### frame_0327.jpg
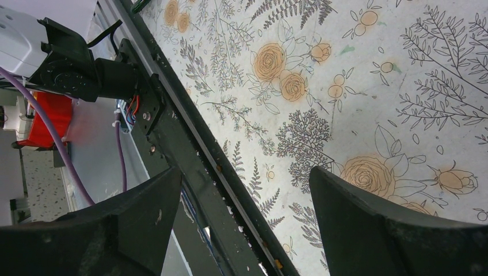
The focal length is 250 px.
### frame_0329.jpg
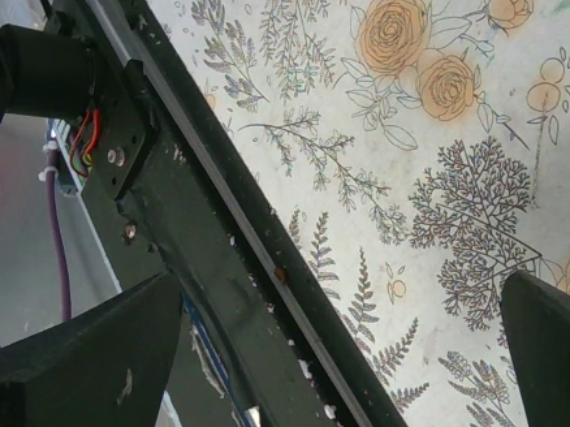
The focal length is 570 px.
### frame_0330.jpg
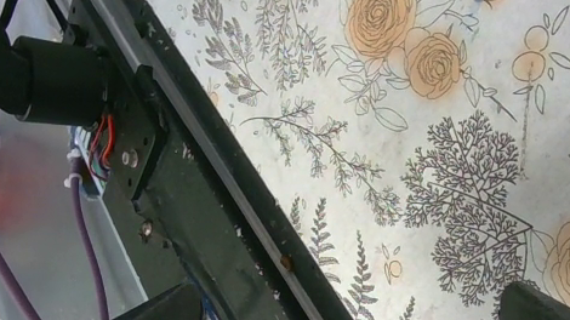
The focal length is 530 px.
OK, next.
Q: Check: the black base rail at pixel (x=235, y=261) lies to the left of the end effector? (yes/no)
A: yes
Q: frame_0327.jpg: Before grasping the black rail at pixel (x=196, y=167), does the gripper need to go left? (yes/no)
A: yes
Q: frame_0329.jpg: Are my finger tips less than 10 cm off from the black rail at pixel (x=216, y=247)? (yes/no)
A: no
